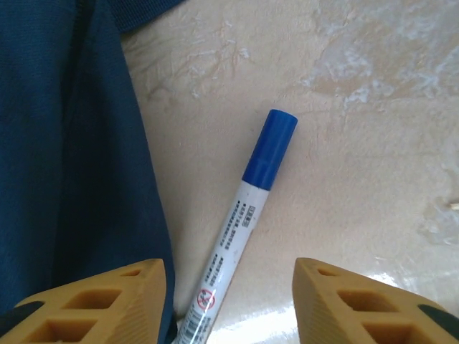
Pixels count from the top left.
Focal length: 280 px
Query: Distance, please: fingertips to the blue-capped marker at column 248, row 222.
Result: 3.2 cm
